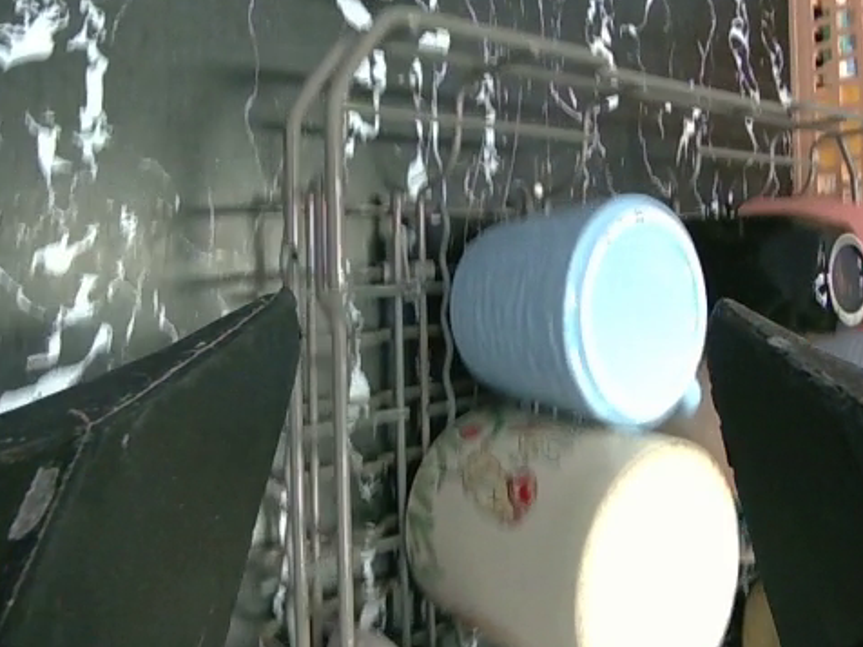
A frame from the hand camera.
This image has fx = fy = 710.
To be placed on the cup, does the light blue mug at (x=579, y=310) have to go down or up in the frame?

down

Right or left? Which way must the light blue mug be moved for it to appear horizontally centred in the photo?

left

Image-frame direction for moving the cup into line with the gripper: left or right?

left

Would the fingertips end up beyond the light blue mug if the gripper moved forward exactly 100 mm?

Yes.

